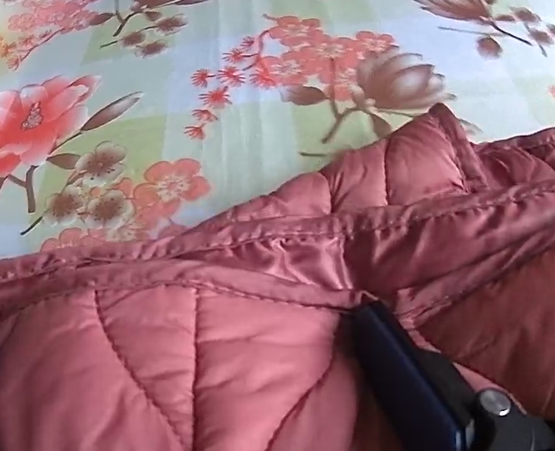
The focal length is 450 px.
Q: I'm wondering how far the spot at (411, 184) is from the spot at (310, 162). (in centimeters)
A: 5.0 cm
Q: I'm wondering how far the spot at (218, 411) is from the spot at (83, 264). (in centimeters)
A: 5.2 cm
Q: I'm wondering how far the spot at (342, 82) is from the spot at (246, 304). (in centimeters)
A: 13.4 cm
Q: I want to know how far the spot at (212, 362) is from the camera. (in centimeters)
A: 9.3 cm
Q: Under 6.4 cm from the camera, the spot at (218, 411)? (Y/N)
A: N
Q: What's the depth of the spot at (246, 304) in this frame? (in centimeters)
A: 10.5 cm
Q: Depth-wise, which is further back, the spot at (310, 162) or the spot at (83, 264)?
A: the spot at (310, 162)
